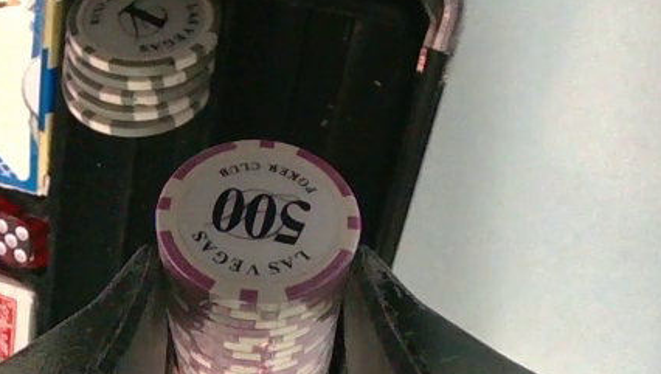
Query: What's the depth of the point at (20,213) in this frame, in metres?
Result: 0.197 metres
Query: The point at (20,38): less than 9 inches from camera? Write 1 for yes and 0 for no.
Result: 1
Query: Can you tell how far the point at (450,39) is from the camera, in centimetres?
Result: 15.0 centimetres
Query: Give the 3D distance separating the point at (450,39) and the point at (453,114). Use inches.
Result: 1.6 inches
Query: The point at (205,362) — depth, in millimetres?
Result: 138 millimetres
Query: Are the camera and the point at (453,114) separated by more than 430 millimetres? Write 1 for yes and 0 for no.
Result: 0
